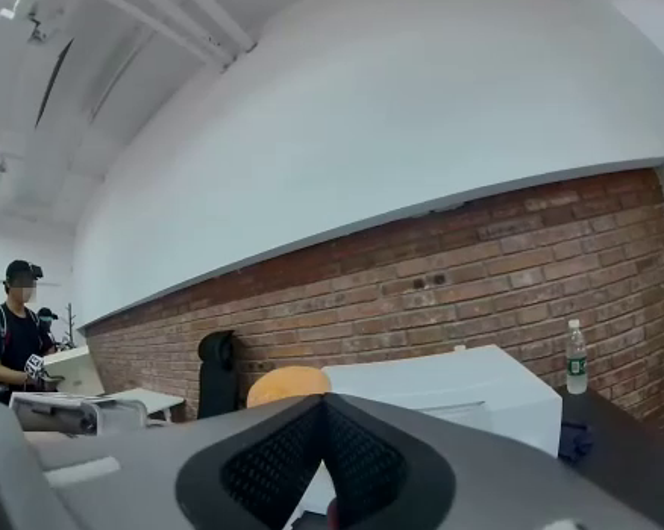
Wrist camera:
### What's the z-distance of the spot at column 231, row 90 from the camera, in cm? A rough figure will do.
111

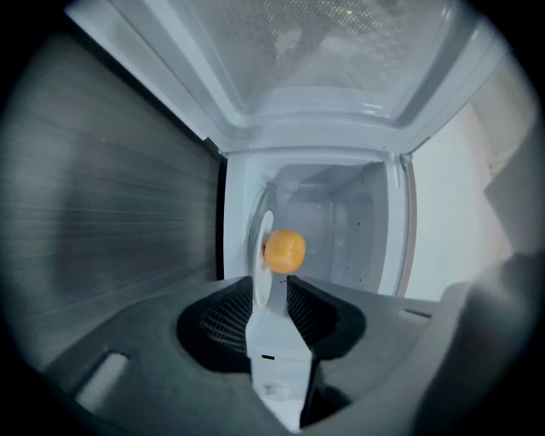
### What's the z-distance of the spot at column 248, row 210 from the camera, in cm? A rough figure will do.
17

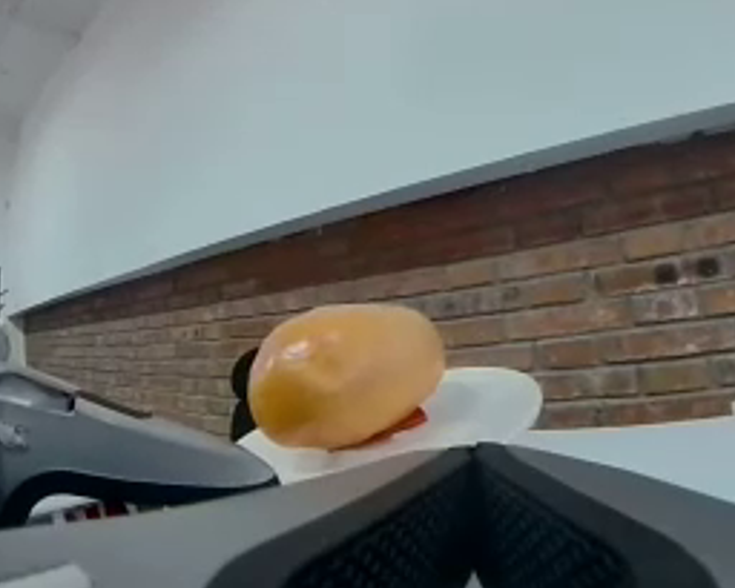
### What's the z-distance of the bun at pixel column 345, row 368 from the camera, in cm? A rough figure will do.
19

